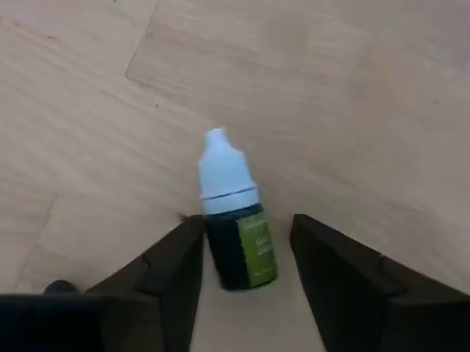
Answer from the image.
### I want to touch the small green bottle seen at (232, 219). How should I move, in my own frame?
Left by 0.5 cm, up by 0.9 cm and back by 1.1 cm

